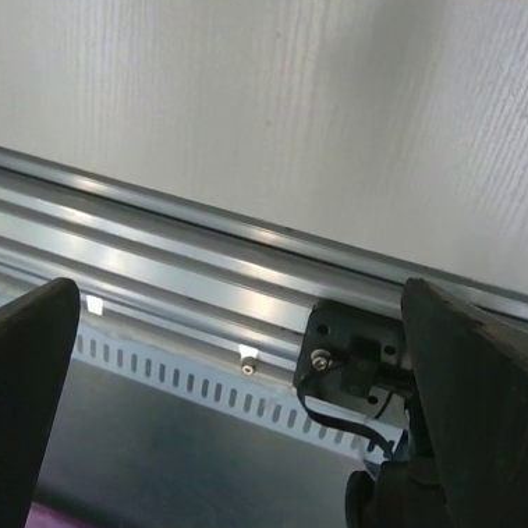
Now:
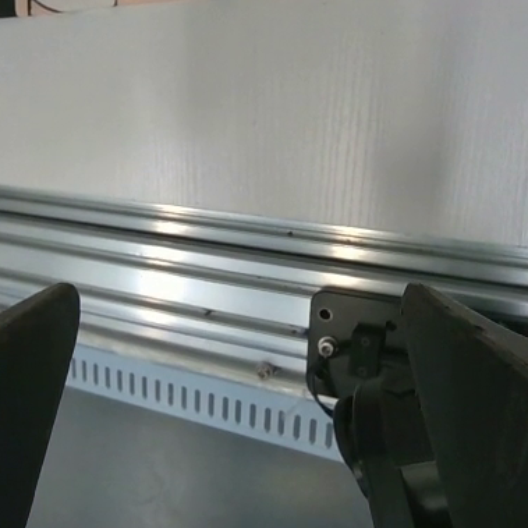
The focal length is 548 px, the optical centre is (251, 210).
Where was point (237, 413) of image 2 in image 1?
[217, 393]
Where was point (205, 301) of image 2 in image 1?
[188, 291]
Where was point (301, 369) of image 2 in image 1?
[287, 368]
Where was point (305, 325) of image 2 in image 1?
[297, 330]
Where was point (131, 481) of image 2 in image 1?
[100, 430]
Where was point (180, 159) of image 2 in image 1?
[172, 143]
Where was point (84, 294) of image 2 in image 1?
[54, 264]
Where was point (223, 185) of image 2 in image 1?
[222, 181]
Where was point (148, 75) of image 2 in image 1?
[138, 38]
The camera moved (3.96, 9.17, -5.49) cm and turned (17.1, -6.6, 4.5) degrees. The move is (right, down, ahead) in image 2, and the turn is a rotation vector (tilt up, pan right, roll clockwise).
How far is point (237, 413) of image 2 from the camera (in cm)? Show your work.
Same point in image 1: (217, 393)
Lens distortion: small
With the camera's turn undone = (217, 393) rotated by (-17.1, 6.6, -4.5) degrees = (304, 602)
Disparity in y = 602 - 413 = 189 px
Pixels from centre = 602 - 210 = 392 px
Depth = (focal length * move down - pixels from centre * move ahead) / disparity = (548 * 9.17 - 392 * (-5.49)) / 189 = (5025.16 - (-2152.08)) / 189 = 7177.24 / 189 = 38.0 cm
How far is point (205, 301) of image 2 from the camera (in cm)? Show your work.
Same point in image 1: (188, 291)
Lens distortion: small
With the camera's turn undone = (188, 291) rotated by (-17.1, 6.6, -4.5) degrees = (263, 473)
Disparity in y = 473 - 301 = 172 px
Pixels from centre = 473 - 210 = 263 px
Depth = (focal length * move down - pixels from centre * move ahead) / disparity = (548 * 9.17 - 263 * (-5.49)) / 172 = (5025.16 - (-1443.87)) / 172 = 6469.03 / 172 = 37.6 cm
